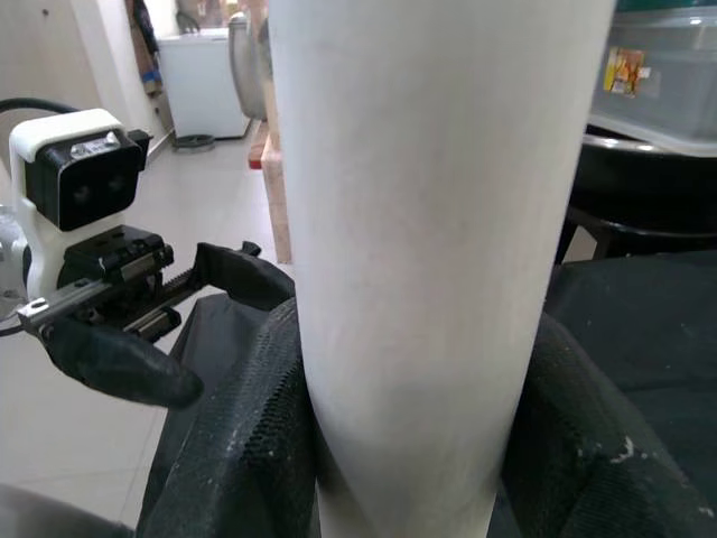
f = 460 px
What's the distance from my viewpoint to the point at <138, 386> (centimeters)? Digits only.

17.0

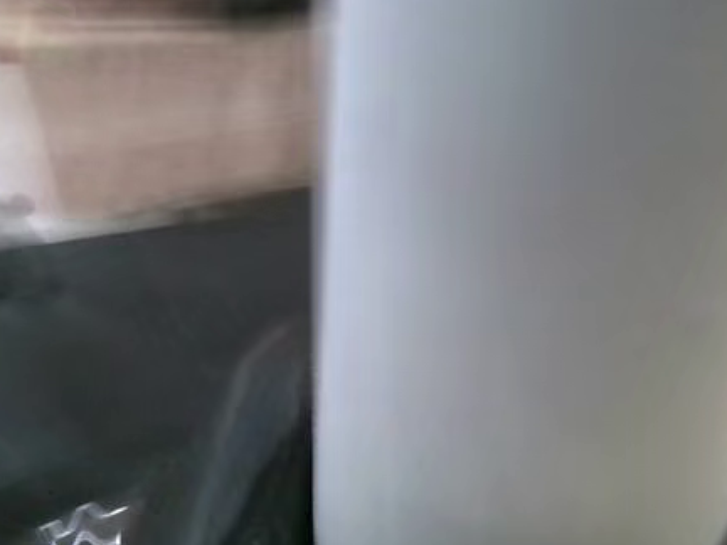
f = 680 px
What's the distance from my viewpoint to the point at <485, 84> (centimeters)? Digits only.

4.7

